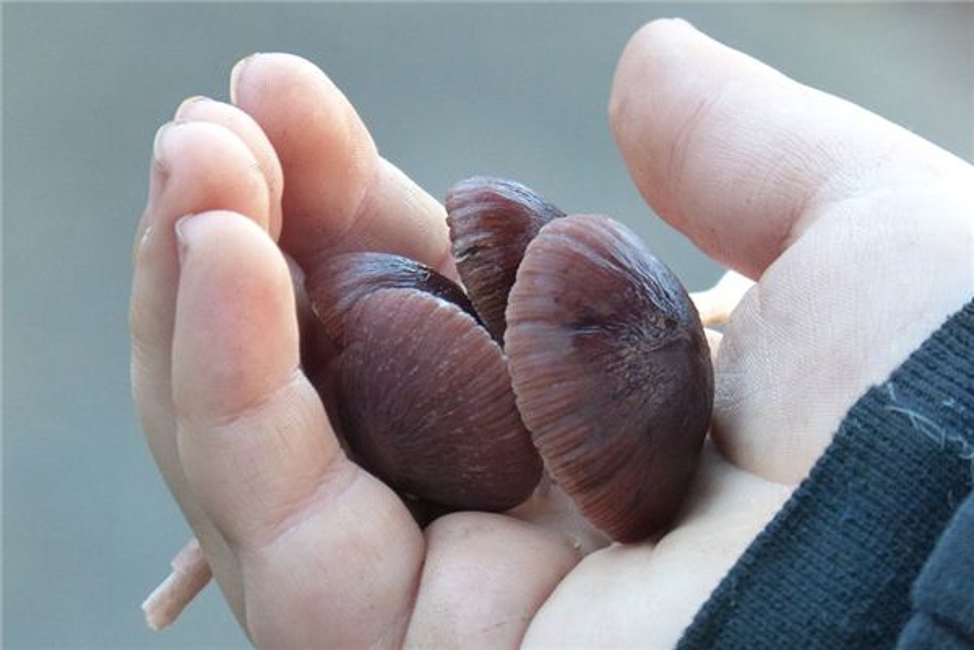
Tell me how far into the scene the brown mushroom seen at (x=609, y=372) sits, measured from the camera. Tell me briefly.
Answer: About 18.7 centimeters.
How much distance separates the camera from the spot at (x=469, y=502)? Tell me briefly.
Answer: 20.4 centimeters or so.
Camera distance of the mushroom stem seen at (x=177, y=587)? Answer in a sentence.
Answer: I'd say 21.9 centimeters.
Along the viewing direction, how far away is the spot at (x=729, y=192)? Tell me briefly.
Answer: Looks like 21.0 centimeters.
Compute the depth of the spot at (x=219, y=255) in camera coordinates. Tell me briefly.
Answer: About 18.0 centimeters.
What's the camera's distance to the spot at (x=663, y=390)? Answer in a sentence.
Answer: The spot at (x=663, y=390) sits about 18.9 centimeters away.
